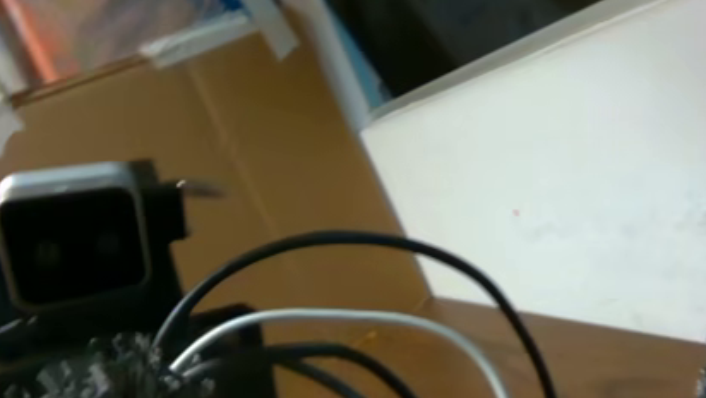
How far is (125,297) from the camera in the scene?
214mm

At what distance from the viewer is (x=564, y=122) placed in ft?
1.963

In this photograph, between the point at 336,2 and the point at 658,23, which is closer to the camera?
the point at 658,23

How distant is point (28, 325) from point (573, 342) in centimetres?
63.2

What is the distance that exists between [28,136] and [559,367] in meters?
0.802

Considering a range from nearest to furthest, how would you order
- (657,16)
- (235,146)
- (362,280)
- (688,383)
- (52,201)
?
(52,201), (657,16), (688,383), (235,146), (362,280)

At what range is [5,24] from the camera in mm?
870

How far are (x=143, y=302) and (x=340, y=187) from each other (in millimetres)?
813

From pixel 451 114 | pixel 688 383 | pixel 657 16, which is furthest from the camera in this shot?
pixel 451 114

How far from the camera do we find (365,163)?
1.051m

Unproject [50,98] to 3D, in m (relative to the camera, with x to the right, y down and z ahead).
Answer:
(-0.443, -0.149, 0.873)

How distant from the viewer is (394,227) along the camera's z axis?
3.483ft

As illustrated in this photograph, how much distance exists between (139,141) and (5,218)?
0.761 meters

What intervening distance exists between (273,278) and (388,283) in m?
0.216

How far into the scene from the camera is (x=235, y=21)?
0.985m

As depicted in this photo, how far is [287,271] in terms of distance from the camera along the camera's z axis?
0.979 metres

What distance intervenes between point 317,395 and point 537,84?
1.916ft

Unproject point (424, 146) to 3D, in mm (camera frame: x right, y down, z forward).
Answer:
(115, -83, 878)

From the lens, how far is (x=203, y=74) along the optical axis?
95.7 centimetres

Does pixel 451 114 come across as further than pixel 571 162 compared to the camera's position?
Yes

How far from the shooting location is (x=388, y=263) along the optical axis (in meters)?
1.050

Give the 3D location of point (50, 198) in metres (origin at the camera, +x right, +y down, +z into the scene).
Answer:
(-0.097, 0.000, 0.192)
